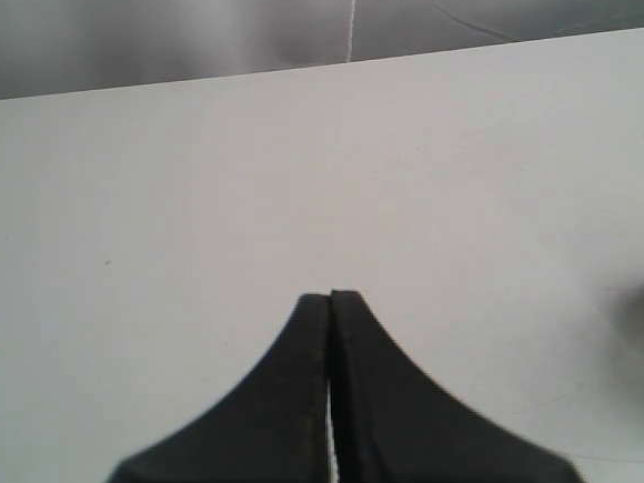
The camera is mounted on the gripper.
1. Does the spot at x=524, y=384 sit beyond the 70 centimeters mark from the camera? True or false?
false
